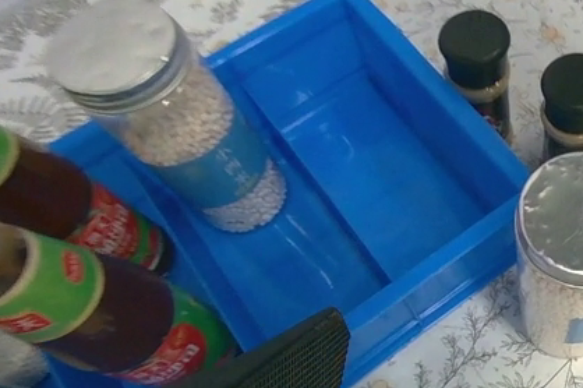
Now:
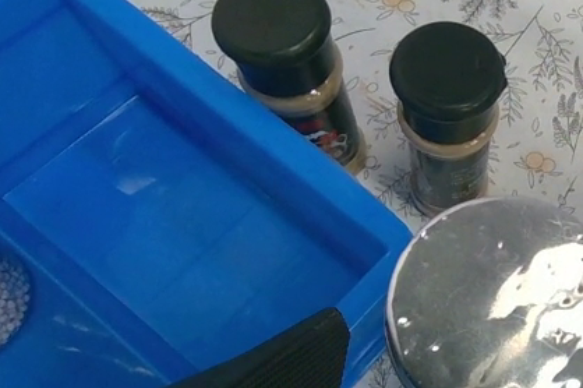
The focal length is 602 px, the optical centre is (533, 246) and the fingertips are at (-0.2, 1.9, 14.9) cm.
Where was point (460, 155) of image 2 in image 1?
[577, 143]
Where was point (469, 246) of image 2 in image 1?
[571, 176]
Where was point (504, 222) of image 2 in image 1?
out of view
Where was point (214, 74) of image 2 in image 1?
[431, 68]
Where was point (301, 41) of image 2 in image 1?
[491, 53]
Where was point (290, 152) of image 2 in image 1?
[469, 123]
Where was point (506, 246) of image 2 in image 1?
out of view
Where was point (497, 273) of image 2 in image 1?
out of view
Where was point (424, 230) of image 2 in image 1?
[545, 165]
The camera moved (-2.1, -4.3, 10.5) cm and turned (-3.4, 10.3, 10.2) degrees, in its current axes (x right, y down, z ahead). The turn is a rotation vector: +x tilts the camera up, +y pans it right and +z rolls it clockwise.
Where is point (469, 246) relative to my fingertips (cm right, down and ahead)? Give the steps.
In image 1: (571, 176)
Lens distortion: small
Without the rotation = (571, 176) rotated by (3.4, -10.3, -10.2) degrees = (446, 143)
Parallax in y = 143 - 246 = -103 px
Pixels from centre = 143 - 246 = -103 px
Depth = (focal length * move down - pixels from centre * move ahead) / parallax = (602 * (-4.3) - (-103) * 10.5) / (-103) = (-2588.6 - (-1081.5)) / (-103) = -1507.1 / (-103) = 14.6 cm
Right of the camera = (x - centre x) * depth / focal length = (469 - 533) * 14.6 / 602 = -1.6 cm
Down from the camera = (y - centre y) * depth / focal length = (246 - 246) * 14.6 / 602 = 0.0 cm
Offset = (right, down, depth) - fingertips = (-1.6, 0.0, 14.6) - (-0.2, 1.9, 14.9) = (-1.4, -1.9, -0.3) cm
Between the fingers? maybe
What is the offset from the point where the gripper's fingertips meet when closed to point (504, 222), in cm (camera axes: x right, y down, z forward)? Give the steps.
In image 1: out of view, so can't triangulate
Depth by eye ≈ 14.6 cm
Right of the camera = (x - centre x) * depth / focal length = (504 - 533) * 14.6 / 602 = -0.7 cm
Down from the camera = (y - centre y) * depth / focal length = (222 - 246) * 14.6 / 602 = -0.6 cm
Offset = (right, down, depth) - fingertips = (-0.7, -0.6, 14.6) - (-0.2, 1.9, 14.9) = (-0.5, -2.5, -0.3) cm
Between the fingers? no
